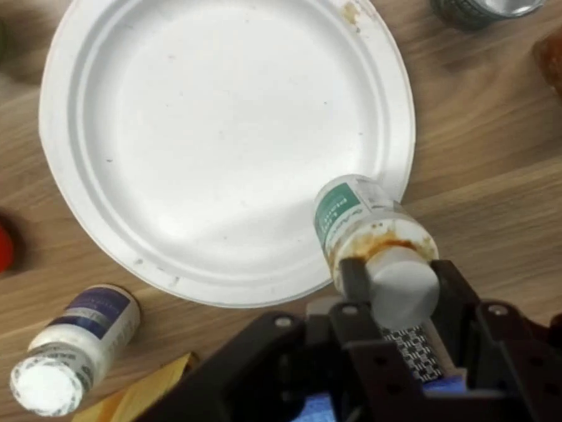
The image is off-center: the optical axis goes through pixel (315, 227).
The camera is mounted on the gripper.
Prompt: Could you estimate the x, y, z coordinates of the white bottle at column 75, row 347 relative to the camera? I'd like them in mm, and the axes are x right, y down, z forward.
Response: [-135, 68, 259]

